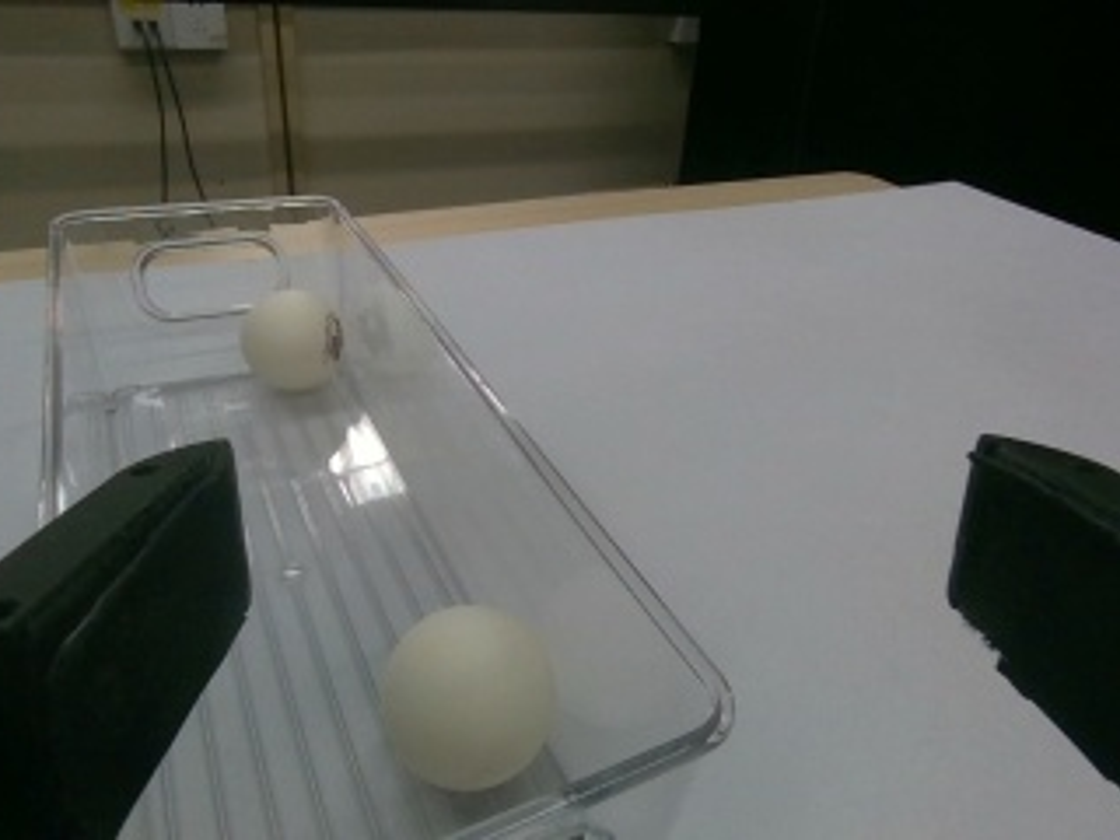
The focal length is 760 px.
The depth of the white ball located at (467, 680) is 0.162 m.
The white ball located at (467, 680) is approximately 0.037 m in width.
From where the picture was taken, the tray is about 0.260 m away.
